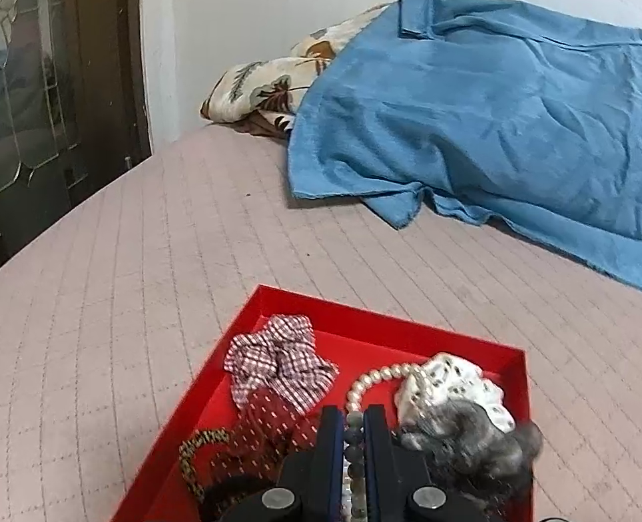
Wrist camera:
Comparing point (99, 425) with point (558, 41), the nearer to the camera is point (99, 425).
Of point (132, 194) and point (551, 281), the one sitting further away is point (132, 194).
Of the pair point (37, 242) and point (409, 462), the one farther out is point (37, 242).
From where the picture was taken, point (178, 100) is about 111.0 cm away.
